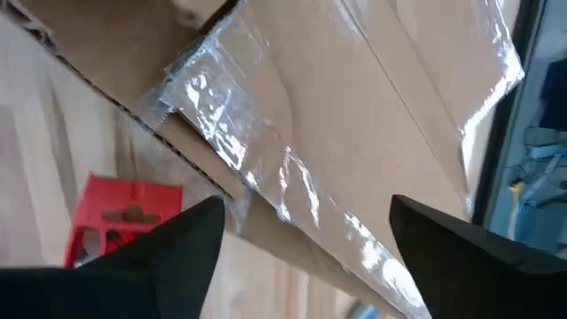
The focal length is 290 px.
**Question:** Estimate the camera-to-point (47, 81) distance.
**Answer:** 6.8 inches or so.

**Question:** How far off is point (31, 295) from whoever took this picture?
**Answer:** Maybe 1.3 inches.

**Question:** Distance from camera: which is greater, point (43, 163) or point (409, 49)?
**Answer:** It's point (409, 49).

